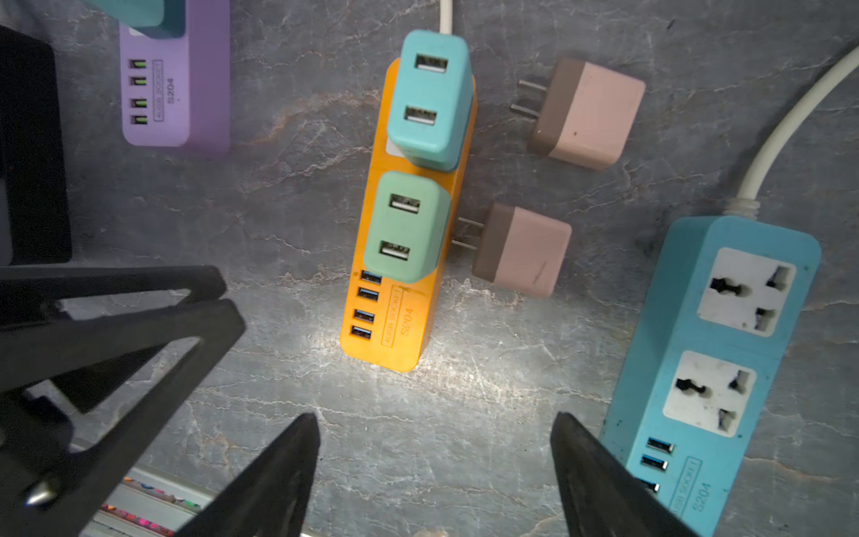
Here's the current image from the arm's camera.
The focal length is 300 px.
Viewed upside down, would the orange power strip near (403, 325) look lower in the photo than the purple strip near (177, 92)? no
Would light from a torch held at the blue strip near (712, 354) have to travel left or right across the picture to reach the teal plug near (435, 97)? left
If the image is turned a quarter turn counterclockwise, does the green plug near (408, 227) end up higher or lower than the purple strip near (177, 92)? higher
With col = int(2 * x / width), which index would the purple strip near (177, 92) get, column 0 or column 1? column 0
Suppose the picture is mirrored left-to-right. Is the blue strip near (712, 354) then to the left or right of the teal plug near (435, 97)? left
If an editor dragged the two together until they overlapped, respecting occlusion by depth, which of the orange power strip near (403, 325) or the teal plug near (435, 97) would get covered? the orange power strip
